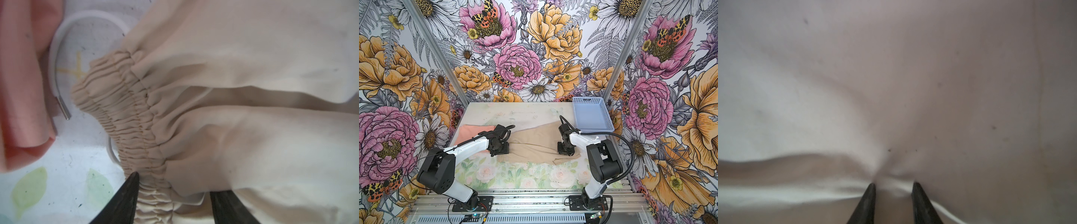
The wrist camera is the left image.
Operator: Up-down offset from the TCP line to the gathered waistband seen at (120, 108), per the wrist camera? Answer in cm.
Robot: Up: 4.7 cm
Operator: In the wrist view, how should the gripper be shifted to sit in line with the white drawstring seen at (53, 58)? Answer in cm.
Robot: Left: 9.3 cm; up: 7.6 cm
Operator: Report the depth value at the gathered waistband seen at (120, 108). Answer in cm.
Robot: About 8.9 cm
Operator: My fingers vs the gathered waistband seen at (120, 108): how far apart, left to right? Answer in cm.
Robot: Left: 3.8 cm
